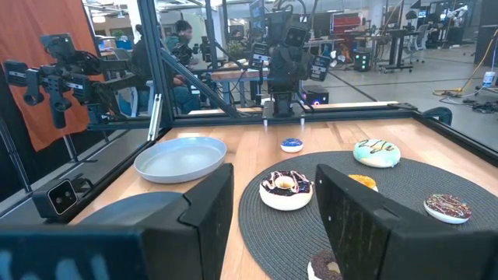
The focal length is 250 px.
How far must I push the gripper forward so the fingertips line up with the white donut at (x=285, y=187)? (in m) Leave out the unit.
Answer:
0.232
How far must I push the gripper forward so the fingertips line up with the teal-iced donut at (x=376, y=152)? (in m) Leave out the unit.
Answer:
0.330
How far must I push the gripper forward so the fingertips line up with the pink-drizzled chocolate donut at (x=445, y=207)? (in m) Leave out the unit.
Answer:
0.180
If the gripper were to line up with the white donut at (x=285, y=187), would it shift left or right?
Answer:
right
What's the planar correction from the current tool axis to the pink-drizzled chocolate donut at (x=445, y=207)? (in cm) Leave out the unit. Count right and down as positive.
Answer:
24.5, 14.2
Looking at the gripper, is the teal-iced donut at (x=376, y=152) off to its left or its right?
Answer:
right
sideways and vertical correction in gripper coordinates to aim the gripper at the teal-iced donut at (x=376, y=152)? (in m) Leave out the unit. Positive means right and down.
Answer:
0.223, 0.130
